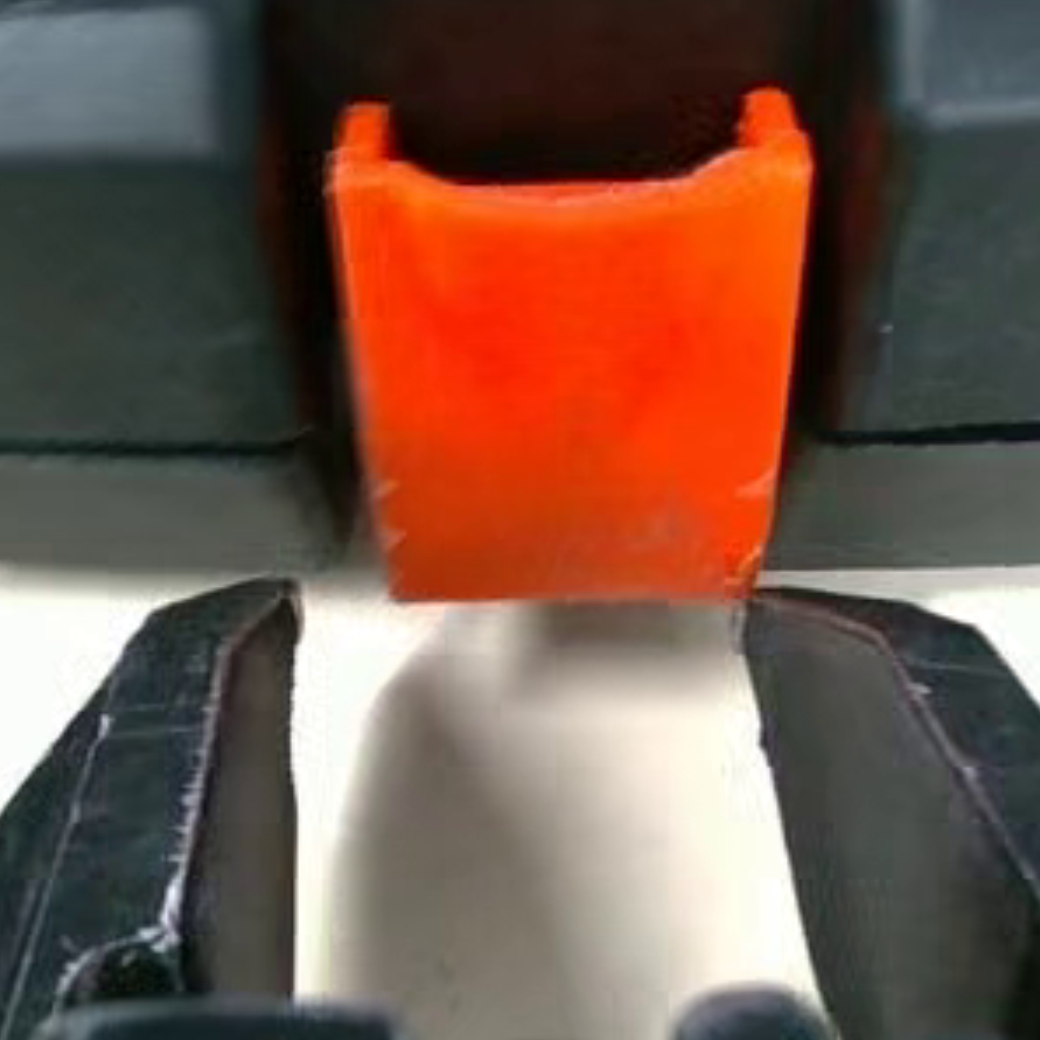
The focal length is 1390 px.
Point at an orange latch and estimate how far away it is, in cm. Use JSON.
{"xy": [572, 351], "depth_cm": 8.1}
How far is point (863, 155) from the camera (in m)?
0.076
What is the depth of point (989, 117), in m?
0.071
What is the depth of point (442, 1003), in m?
0.112
